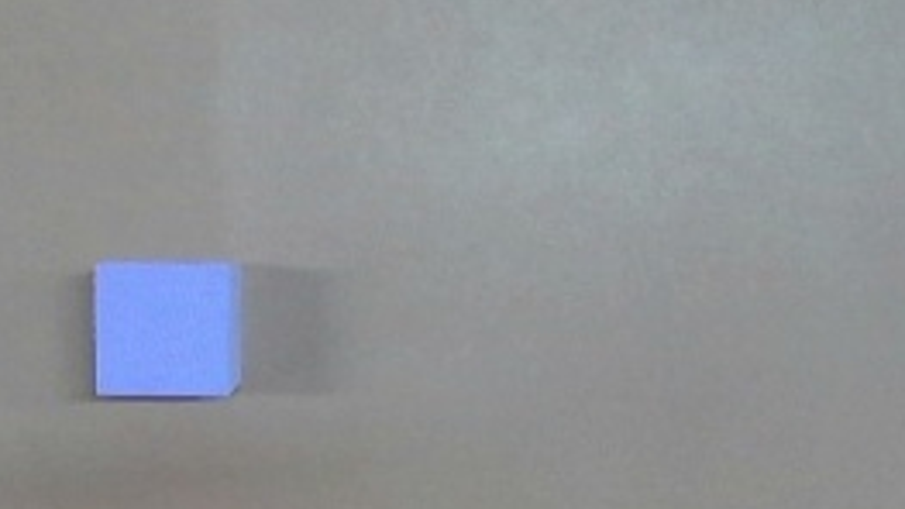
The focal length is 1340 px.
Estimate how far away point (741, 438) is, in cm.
67.0
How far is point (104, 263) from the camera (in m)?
0.600
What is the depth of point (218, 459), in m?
0.673
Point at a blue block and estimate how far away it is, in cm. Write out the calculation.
Location: (170, 314)
Edge pixels: (94, 330), (239, 330)
Span in the image = 239 - 94 = 145 px
True span ~ 6.6 cm
Depth = focal length * true span / span in the image = 1340 * 6.6 / 145 = 61.0 cm
